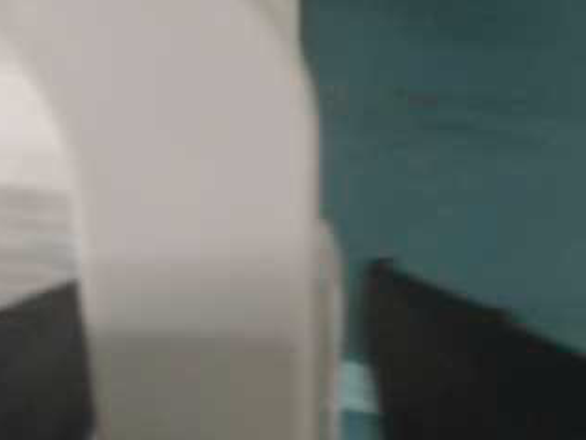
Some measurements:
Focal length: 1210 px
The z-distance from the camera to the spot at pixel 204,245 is 8 cm.
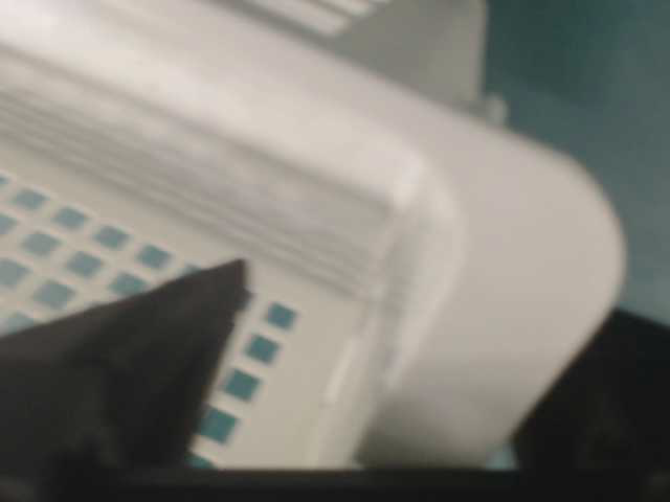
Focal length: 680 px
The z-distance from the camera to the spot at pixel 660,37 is 16 cm.
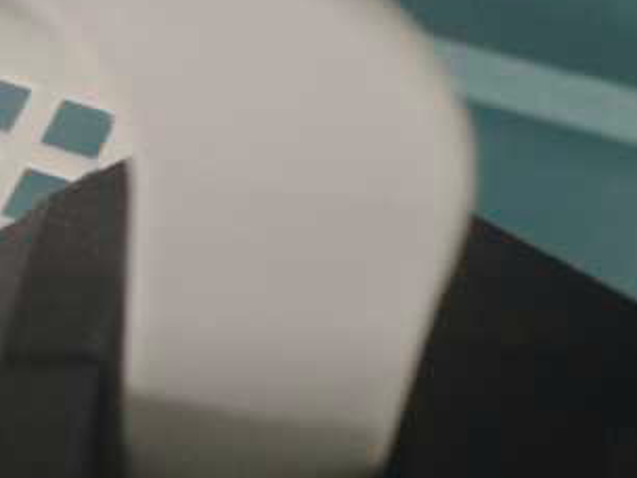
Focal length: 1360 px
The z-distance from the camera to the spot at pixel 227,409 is 10 cm.
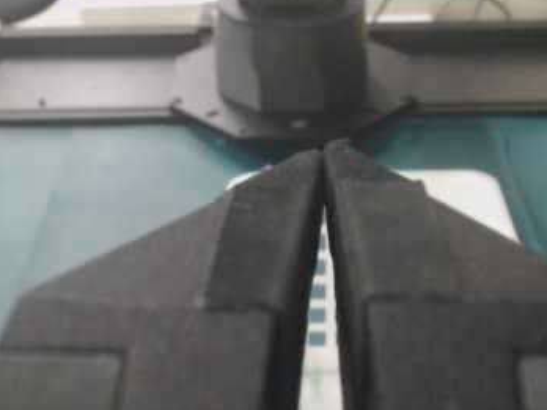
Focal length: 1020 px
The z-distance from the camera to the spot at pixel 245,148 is 75 cm.
